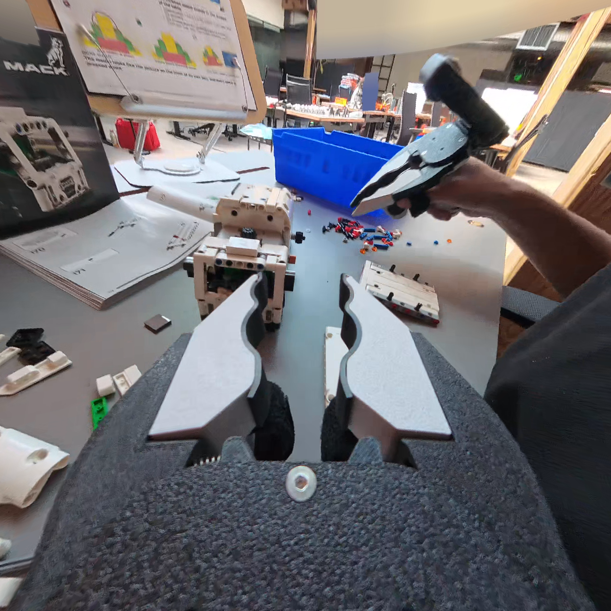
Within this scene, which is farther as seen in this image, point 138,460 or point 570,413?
point 570,413

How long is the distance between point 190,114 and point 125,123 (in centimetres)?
387.4

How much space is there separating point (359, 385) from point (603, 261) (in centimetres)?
43.0

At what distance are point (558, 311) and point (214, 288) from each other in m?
0.294

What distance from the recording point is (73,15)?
1.113 feet

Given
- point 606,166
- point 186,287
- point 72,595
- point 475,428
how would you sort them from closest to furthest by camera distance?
point 72,595 < point 475,428 < point 186,287 < point 606,166

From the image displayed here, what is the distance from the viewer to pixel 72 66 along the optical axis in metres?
0.295

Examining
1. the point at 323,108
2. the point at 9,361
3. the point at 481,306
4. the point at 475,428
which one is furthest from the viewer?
the point at 323,108

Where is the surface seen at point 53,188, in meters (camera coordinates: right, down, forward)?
(-0.316, -0.147, 0.322)

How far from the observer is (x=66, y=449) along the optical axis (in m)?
0.152

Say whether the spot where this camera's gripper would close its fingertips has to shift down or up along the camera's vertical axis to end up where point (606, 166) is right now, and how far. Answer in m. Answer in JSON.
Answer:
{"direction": "up", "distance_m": 0.288}

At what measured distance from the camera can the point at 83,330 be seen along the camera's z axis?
21.7cm

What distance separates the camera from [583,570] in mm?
118

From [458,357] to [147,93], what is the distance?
1.850ft

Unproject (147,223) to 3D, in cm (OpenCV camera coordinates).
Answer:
(-21.0, -10.9, 34.2)

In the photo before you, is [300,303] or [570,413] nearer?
[570,413]

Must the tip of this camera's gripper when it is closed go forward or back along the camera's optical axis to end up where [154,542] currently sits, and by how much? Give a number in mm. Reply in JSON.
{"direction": "back", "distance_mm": 110}

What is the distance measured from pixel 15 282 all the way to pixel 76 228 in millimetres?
110

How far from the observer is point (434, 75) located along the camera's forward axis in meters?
0.256

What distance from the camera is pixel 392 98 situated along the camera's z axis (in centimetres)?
422.1

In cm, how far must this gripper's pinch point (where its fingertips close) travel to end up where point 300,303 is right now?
12.8

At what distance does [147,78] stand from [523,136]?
4.887 metres

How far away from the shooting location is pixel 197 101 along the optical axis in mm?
440

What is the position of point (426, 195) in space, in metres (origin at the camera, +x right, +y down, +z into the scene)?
(0.161, -0.146, 0.342)

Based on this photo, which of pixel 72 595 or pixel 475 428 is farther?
pixel 475 428

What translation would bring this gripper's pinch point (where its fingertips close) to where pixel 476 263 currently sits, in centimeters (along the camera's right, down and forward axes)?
(27.3, -5.3, 25.7)

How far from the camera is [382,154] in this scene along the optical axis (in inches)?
24.48
